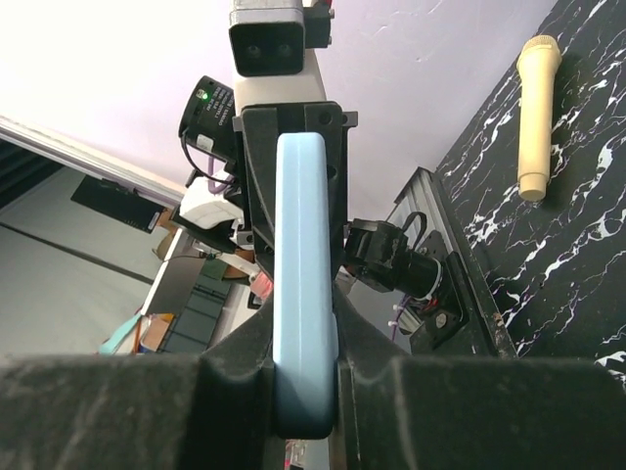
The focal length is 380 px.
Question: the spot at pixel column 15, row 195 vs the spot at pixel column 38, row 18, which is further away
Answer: The spot at pixel column 15, row 195

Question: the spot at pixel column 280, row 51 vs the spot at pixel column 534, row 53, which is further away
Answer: The spot at pixel column 534, row 53

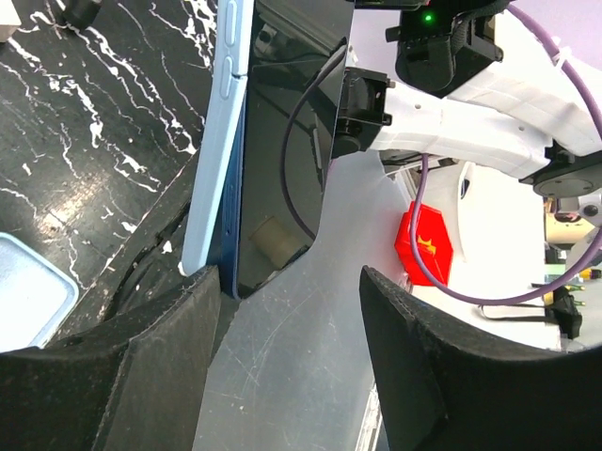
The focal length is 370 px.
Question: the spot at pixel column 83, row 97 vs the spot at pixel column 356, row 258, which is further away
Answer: The spot at pixel column 356, row 258

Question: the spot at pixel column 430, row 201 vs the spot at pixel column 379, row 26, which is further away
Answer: The spot at pixel column 430, row 201

